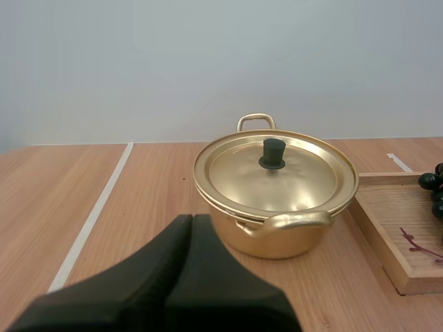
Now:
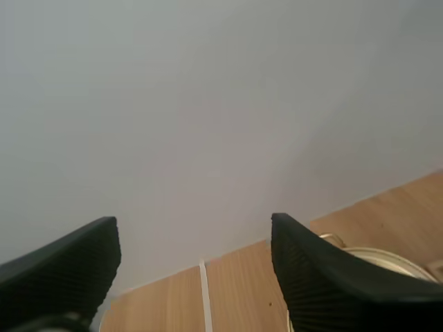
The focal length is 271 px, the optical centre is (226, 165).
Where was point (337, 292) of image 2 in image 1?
on the gripper
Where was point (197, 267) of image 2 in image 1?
[125, 144]
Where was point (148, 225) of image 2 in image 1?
[96, 62]
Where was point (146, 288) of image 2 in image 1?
[62, 147]
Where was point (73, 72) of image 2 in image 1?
out of view
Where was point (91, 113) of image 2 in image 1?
out of view
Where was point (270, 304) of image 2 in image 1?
[183, 179]
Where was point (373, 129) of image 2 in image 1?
[336, 59]
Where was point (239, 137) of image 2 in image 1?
[220, 0]
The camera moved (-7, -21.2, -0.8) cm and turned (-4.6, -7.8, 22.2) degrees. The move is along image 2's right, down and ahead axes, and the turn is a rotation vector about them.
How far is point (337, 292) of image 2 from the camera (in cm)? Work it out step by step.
Same point in image 1: it moves with the camera, so can't triangulate
Depth ≈ 6.0 cm
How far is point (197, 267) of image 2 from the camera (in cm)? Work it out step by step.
Same point in image 1: (125, 144)
Lens distortion: small
Without the rotation = (125, 144) rotated by (4.6, 7.8, -22.2) degrees = (160, 155)
Shift in y = 155 − 267 = -112 px
Pixels from centre = 155 − 165 = -10 px
Depth = (focal length × move down − pixels from centre × move ahead) ÷ shift = (271 × (-21.2) − (-10) × (-0.8)) ÷ (-112) = (-5745.2 − 8) ÷ (-112) = -5753.2 ÷ (-112) = 51.4 cm
